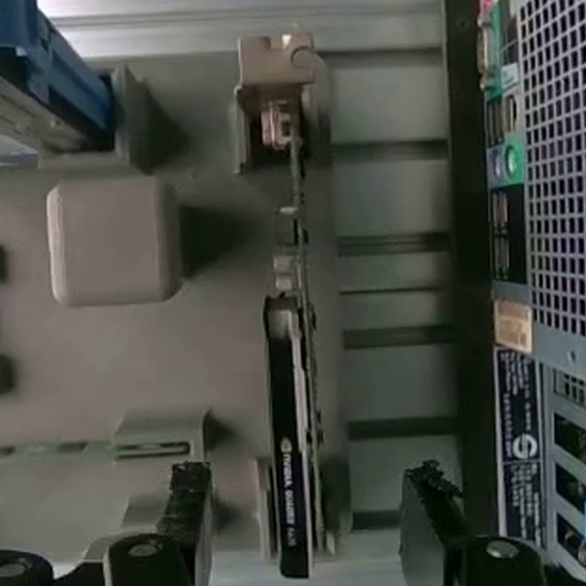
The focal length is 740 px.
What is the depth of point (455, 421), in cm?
31.9
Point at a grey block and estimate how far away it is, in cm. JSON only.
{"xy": [113, 228], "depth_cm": 16.9}
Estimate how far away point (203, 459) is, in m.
0.288
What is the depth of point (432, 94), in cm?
31.7
